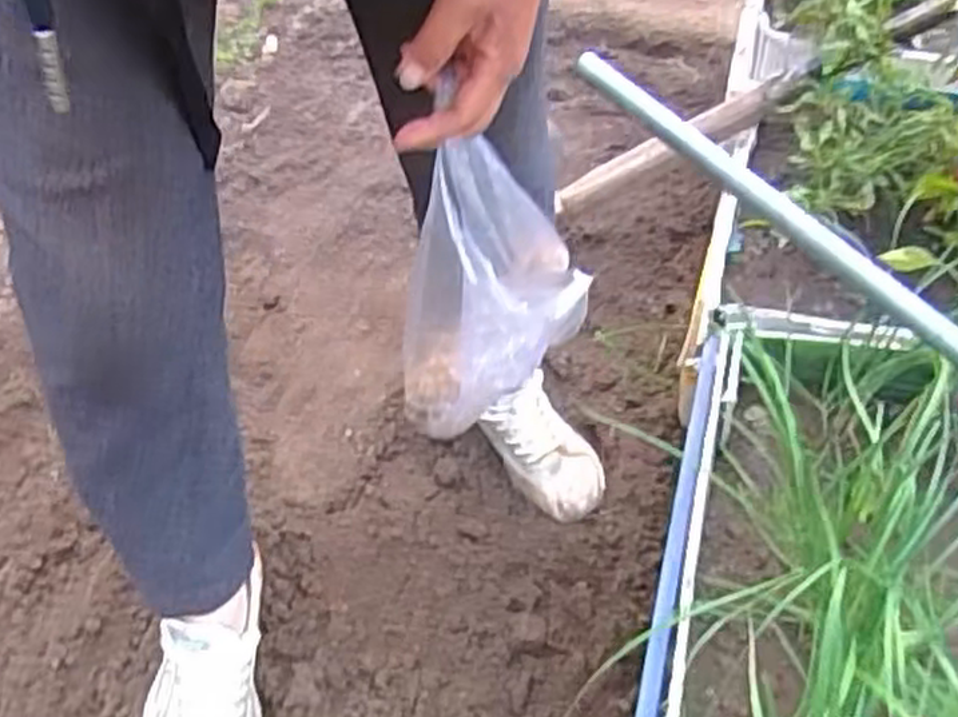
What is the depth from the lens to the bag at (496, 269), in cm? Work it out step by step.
Edges: (482, 135), (439, 439)
Physical span parallel to the image plane ≈ 23.1 cm
Apparent span = √((482 − 439)² + (439 − 135)²) = 307 px
Focal length ≈ 940 px
Distance = focal length × physical span ÷ apparent span = 940 × 23.1 ÷ 307 = 70.7 cm
